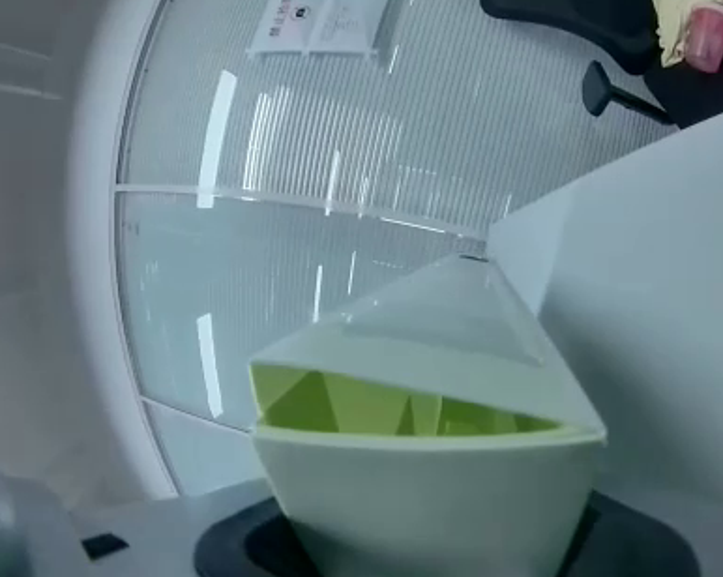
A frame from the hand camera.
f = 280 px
(1) how far away is the case at pixel <416, 480> from the camera in this shot
Answer in a sentence.
Solution: The camera depth at the case at pixel <416, 480> is 0.065m.
(2) Kindly provide the distance between the spot at <341, 246> and the spot at <662, 508>. Answer in a sentence.
Solution: A string stretched from the spot at <341, 246> to the spot at <662, 508> would measure 0.981m.
(3) Distance from the spot at <405, 197> to the case at pixel <416, 480>? Answer in a sentence.
Solution: The distance from the case at pixel <416, 480> to the spot at <405, 197> is 0.912m.
(4) Is the distance from the camera to the spot at <521, 474> smaller than the distance from the camera to the spot at <341, 246>?
Solution: Yes.
(5) Would you say the spot at <300, 109> is behind the spot at <662, 508>, depth-wise, from the camera's view?
Solution: Yes.
(6) Compare the spot at <377, 471> with the spot at <628, 478>: which one is closer to the camera? Answer in a sentence.
Solution: Comparing how far the spot at <377, 471> and the spot at <628, 478> are from the camera, the nearer is the spot at <377, 471>.
